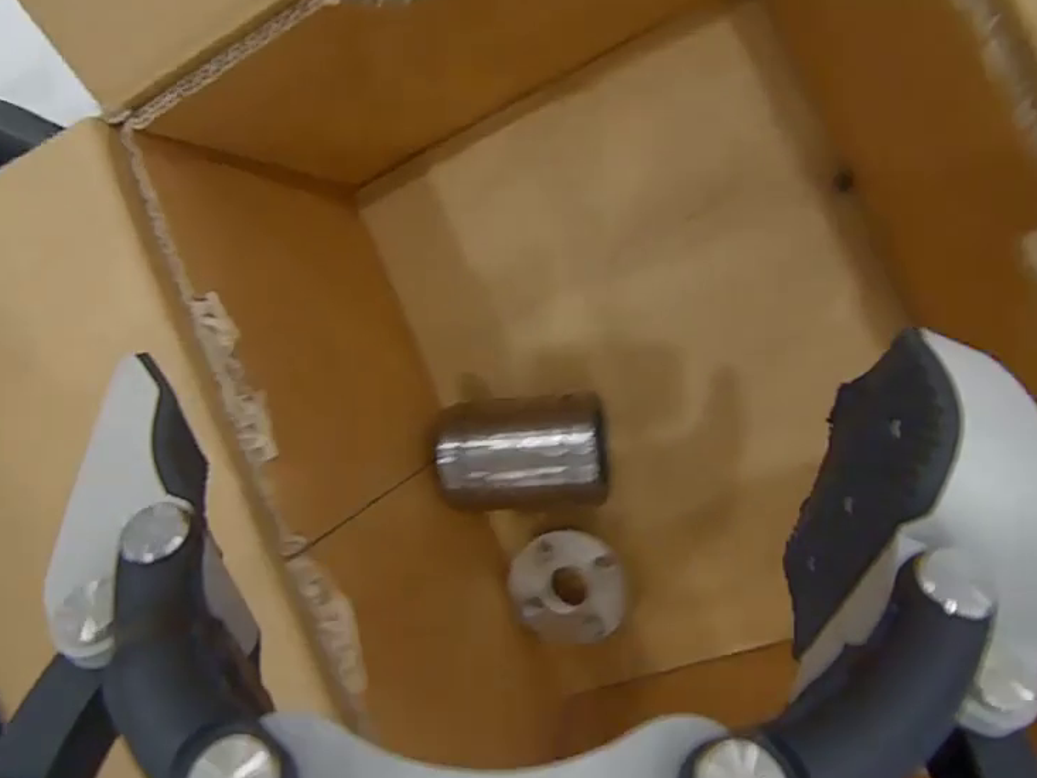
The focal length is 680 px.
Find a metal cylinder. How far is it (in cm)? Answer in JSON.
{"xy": [535, 450], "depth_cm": 29.5}
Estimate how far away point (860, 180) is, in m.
0.283
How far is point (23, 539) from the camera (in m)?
0.217
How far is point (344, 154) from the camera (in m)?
0.304
